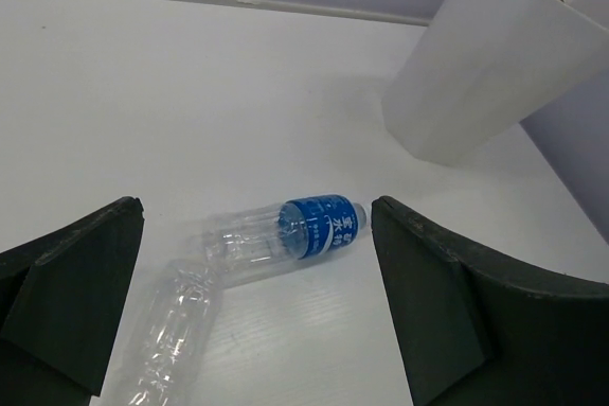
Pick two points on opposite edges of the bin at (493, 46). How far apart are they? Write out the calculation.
True size ≈ 17.8 cm
Edges: (435, 17), (559, 96)
Apparent size = √((559 − 435)² + (96 − 17)²) = 147 px
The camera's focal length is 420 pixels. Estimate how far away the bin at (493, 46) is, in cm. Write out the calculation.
Depth = focal length × true size ÷ apparent size = 420 × 17.8 ÷ 147 = 50.9 cm
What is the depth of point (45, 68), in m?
0.486
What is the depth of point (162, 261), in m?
0.409
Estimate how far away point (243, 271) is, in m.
0.433
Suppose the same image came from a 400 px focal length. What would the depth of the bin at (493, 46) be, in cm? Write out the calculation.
Depth = focal length × true size ÷ apparent size = 400 × 17.8 ÷ 147 = 48.4 cm
